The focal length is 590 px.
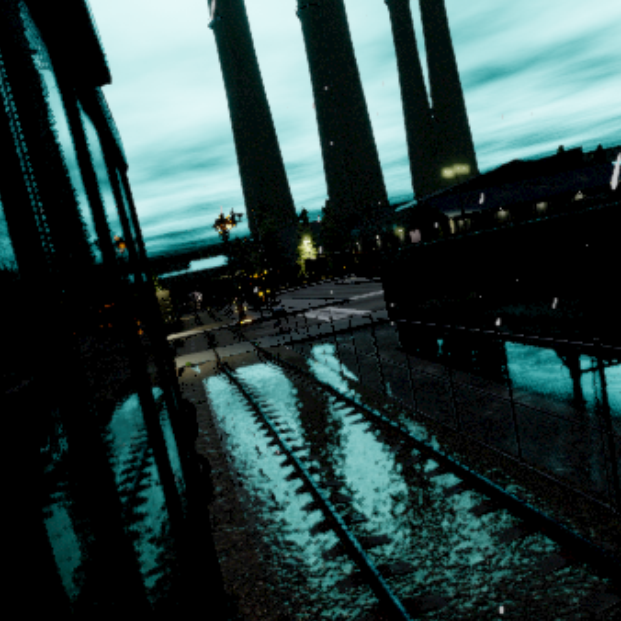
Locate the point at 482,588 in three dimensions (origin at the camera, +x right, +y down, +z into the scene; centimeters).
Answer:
(175, 284, 579)

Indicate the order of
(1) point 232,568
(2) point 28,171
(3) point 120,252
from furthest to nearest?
(1) point 232,568
(3) point 120,252
(2) point 28,171

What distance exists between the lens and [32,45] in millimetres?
1917

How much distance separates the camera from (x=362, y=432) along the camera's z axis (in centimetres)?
1192

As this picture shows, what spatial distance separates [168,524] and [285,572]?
17.5 feet

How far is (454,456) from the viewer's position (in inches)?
376

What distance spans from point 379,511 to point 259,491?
2.64m

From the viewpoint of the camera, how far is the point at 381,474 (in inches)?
371

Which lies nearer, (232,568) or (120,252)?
(120,252)

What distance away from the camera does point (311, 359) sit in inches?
921

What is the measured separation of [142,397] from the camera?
95.3 inches

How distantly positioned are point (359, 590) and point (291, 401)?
33.1 ft

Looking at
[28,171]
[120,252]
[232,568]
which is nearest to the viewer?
[28,171]

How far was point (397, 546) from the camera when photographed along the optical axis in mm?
6987

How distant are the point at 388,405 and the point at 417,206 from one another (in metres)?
58.2

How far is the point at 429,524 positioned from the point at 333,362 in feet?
47.7

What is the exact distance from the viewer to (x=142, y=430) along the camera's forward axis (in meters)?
2.23

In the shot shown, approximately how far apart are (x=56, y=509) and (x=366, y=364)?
66.7 feet

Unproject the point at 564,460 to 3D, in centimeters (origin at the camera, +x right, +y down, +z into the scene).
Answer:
(420, 249, 963)

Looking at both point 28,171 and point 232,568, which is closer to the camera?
point 28,171

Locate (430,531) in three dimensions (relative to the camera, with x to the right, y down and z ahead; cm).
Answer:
(151, 278, 719)

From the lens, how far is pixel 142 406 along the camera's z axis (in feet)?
7.94
